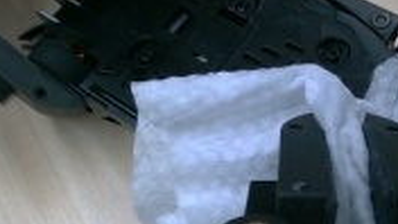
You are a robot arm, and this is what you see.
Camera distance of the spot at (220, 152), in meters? 0.092
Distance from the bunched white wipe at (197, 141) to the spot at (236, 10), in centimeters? 6.4
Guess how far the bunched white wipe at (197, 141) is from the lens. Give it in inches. 3.7
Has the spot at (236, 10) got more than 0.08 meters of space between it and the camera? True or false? true
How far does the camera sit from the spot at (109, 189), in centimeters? 16.1
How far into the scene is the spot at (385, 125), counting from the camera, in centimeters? 8.6
